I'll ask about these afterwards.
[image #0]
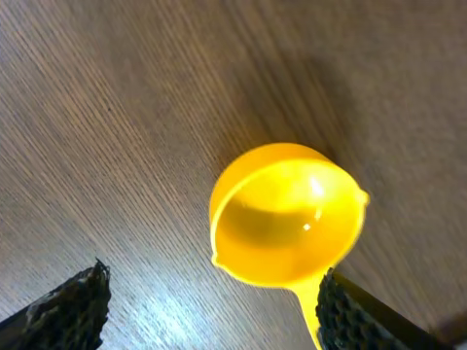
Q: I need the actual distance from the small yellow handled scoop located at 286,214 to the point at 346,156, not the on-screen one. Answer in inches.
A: I'd say 1.6 inches.
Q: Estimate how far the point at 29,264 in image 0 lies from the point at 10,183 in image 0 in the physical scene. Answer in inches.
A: Somewhere around 1.8 inches.
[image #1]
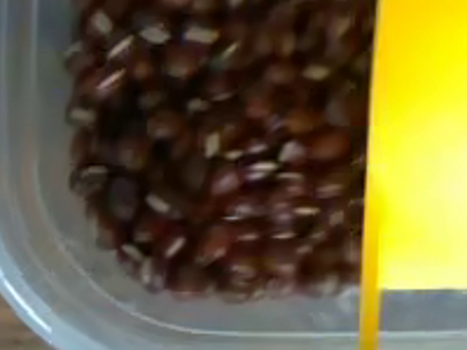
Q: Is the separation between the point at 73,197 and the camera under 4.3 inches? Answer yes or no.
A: no
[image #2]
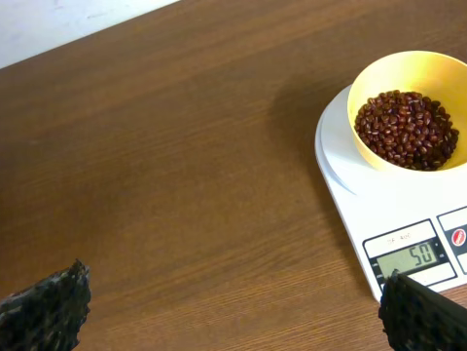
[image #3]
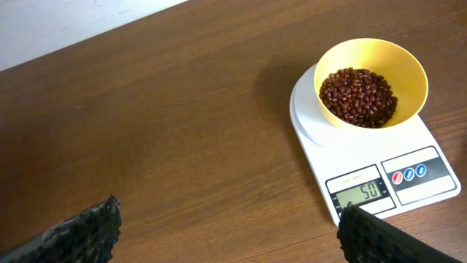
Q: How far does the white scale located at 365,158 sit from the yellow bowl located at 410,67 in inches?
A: Approximately 4.6 inches.
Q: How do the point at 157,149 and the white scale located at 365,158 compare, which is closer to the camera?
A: The white scale located at 365,158, it seems.
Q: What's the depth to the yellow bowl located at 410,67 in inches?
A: That's 10.8 inches.
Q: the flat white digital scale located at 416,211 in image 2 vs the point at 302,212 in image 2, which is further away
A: The point at 302,212 in image 2 is further away.
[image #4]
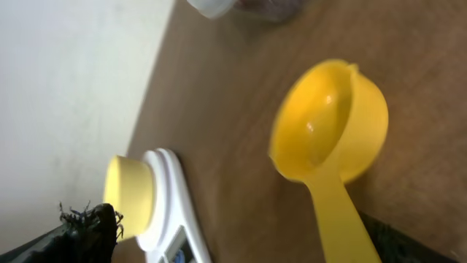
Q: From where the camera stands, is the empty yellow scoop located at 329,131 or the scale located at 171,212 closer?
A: The nearer one is the empty yellow scoop.
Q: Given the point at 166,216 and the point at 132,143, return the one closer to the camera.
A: Should be the point at 166,216.
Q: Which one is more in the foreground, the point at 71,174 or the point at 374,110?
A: The point at 374,110 is closer to the camera.
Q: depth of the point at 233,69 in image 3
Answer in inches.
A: The depth is 16.1 inches.
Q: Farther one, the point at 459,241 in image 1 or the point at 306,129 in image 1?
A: It's the point at 306,129 in image 1.
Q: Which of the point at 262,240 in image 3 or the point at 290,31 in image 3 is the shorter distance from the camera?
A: The point at 262,240 in image 3 is nearer the lens.
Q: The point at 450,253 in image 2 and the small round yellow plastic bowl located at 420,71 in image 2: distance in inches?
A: They're about 6.8 inches apart.
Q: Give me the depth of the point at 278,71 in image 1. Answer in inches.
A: The depth is 5.7 inches.
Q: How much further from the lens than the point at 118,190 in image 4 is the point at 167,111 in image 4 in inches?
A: 6.4 inches behind.
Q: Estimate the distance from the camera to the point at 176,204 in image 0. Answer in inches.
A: Looks like 6.2 inches.
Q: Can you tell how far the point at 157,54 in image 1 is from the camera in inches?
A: 5.7 inches from the camera.
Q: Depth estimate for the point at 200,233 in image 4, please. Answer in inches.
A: Close to 10.3 inches.
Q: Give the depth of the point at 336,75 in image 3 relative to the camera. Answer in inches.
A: It's 12.5 inches away.
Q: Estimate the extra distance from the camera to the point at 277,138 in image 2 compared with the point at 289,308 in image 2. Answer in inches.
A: 2.6 inches behind.
